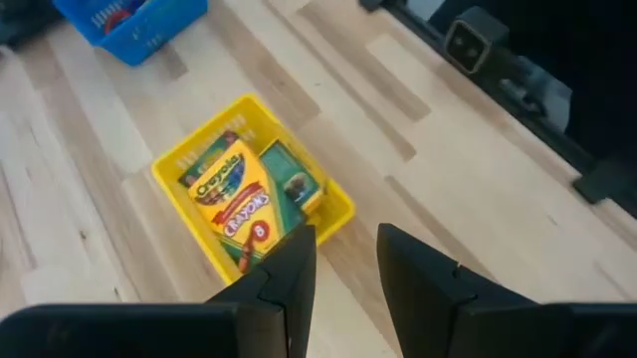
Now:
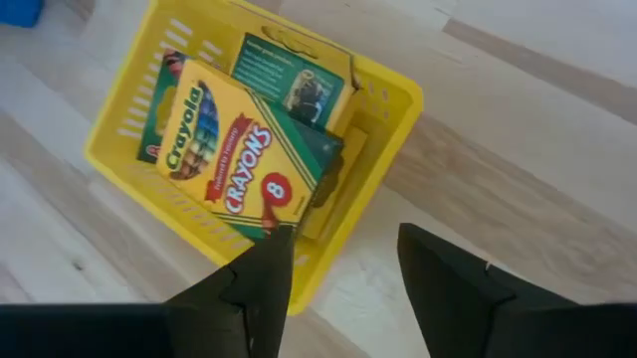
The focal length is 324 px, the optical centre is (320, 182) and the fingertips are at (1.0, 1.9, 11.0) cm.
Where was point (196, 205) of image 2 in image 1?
[204, 222]
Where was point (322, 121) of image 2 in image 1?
[300, 203]
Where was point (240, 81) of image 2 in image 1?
[263, 162]
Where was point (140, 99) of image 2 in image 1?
[198, 149]
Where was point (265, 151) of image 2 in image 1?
[262, 207]
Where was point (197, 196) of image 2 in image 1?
[207, 217]
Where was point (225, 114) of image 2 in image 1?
[248, 178]
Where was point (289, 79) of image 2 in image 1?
[291, 173]
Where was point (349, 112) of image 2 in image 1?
[316, 204]
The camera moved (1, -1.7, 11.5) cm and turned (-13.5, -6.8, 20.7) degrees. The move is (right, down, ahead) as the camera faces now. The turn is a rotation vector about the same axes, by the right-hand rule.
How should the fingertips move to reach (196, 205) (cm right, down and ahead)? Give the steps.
Same point in image 1: (204, 222)
Lens distortion: small
Corrected for the turn = (204, 222) rotated by (13.5, 6.8, -20.7) degrees = (254, 177)
Parallax in x = 254 − 196 = 58 px
Pixels from centre = 254 − 320 = -66 px
Depth = (focal length × move right − pixels from centre × move ahead) / parallax = (324 × 1 − (-66) × 11.5) / 58 = (324 − (-759)) / 58 = 1083 / 58 = 18.7 cm
Right of the camera = (x − centre x) × depth / focal length = (196 − 320) × 18.7 / 324 = -7.2 cm
Down from the camera = (y − centre y) × depth / focal length = (205 − 182) × 18.7 / 324 = 1.3 cm
Offset = (right, down, depth) − fingertips = (-7.2, 1.3, 18.7) − (1.0, 1.9, 11.0) = (-8.2, -0.6, 7.7) cm
Between the fingers? no
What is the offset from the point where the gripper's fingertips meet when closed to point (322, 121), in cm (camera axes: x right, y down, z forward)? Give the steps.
Same point in image 1: (300, 203)
Lens distortion: small
Corrected for the turn = (300, 203) rotated by (13.5, 6.8, -20.7) degrees = (333, 127)
Parallax in x = 333 − 322 = 11 px
Pixels from centre = 333 − 320 = 13 px
Depth = (focal length × move right − pixels from centre × move ahead) / parallax = (324 × 1 − 13 × 11.5) / 11 = (324 − 149.5) / 11 = 174.5 / 11 = 15.9 cm
Right of the camera = (x − centre x) × depth / focal length = (322 − 320) × 15.9 / 324 = 0.1 cm
Down from the camera = (y − centre y) × depth / focal length = (121 − 182) × 15.9 / 324 = -3.0 cm
Offset = (right, down, depth) − fingertips = (0.1, -3.0, 15.9) − (1.0, 1.9, 11.0) = (-0.9, -4.9, 4.9) cm
Between the fingers? no
